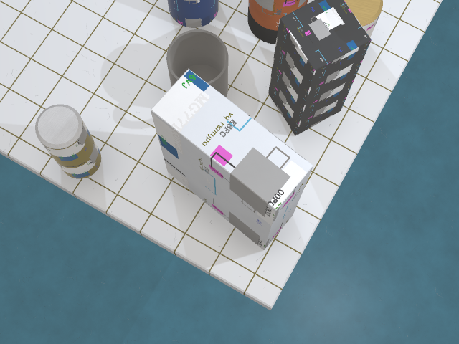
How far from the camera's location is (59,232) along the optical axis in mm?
1643

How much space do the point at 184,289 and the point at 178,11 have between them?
821 mm

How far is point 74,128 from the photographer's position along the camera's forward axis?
2.620 feet

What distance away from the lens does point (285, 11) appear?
2.920ft

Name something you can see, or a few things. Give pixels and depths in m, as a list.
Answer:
- can [68,140]: 0.795 m

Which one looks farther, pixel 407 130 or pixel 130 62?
pixel 407 130

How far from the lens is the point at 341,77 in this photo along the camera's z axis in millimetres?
812

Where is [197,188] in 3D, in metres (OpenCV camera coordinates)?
(-0.039, 0.020, 0.870)

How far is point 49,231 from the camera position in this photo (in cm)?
164.3

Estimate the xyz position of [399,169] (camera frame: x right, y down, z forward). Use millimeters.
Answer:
(400, -6, 1688)

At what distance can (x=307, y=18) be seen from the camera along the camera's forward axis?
75.4 centimetres

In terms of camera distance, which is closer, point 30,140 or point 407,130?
point 30,140

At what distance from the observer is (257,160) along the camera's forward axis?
695mm

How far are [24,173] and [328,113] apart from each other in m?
0.971

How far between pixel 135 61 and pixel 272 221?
0.351 meters

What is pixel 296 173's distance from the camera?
2.269 feet

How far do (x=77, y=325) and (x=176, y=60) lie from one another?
2.852 feet

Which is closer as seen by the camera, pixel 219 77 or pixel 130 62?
pixel 219 77
